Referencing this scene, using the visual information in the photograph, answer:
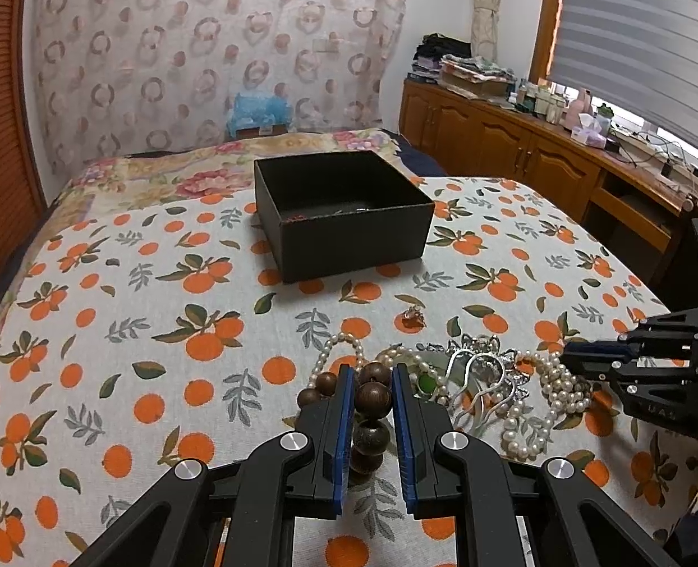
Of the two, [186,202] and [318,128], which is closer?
[186,202]

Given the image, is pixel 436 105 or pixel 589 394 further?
pixel 436 105

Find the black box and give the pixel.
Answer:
(340, 213)

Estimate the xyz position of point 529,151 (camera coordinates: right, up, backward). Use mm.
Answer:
(816, 612, -1340)

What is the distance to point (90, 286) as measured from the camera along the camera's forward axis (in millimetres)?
248

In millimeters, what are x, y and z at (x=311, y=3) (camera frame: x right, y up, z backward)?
(-261, 1662, -1542)

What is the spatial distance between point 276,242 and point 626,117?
1.887 metres

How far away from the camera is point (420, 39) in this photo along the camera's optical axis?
189.4 centimetres

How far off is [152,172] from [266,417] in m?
1.295

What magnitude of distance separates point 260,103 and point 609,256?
6.632 feet

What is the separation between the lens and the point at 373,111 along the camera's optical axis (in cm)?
211.1

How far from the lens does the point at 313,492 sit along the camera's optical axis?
0.067 metres

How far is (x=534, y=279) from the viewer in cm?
30.2

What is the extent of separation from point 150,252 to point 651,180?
1606mm

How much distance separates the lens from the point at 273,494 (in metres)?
0.061

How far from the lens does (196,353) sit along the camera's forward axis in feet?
0.694

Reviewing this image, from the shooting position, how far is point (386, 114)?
221.6 centimetres

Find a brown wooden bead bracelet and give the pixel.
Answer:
(371,396)

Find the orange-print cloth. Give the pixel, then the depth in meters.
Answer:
[122,356], 0.200 meters

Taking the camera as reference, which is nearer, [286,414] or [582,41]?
[286,414]
